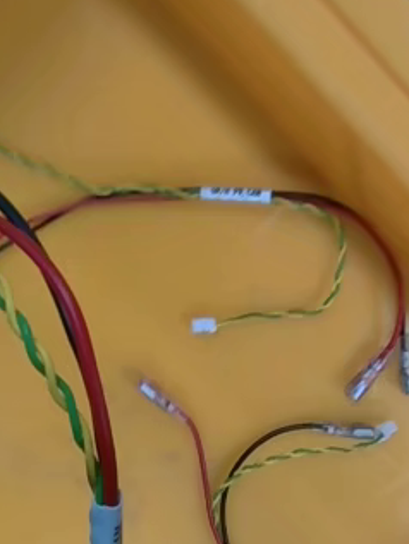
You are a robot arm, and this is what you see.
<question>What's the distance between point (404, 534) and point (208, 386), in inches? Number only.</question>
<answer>3.8</answer>
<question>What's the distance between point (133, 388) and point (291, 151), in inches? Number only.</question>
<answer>4.0</answer>
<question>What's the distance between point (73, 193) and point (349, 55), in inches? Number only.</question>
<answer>4.2</answer>
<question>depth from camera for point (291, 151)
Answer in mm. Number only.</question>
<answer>240</answer>
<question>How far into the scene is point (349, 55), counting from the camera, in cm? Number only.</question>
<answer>17.4</answer>
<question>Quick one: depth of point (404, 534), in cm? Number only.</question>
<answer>26.9</answer>
